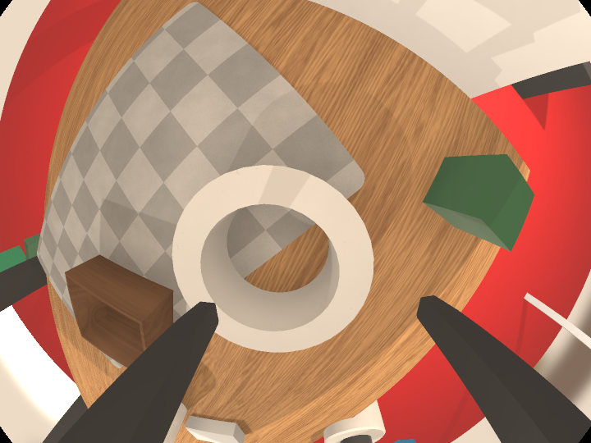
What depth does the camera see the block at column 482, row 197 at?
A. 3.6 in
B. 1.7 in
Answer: A
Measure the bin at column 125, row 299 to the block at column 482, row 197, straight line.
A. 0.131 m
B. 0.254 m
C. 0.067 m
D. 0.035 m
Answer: B
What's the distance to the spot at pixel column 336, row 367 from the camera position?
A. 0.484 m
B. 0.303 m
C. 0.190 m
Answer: C
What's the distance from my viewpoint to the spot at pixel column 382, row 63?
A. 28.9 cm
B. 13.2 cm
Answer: B
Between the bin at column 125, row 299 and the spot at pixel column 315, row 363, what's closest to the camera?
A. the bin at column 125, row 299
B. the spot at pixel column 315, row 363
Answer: A
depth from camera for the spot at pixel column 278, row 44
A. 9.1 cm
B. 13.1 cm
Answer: B
